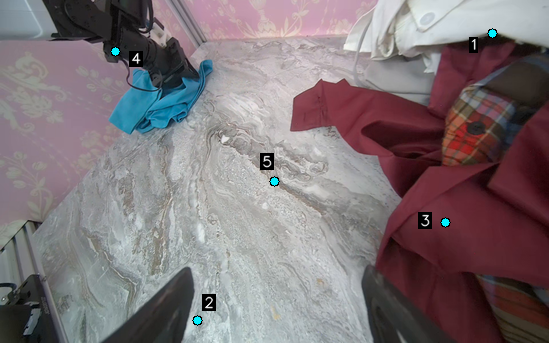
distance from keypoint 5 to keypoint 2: 20.1 centimeters
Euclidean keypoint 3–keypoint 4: 52.3 centimeters
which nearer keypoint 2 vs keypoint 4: Keypoint 2
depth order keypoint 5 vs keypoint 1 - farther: Keypoint 5
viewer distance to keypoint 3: 15.7 centimeters
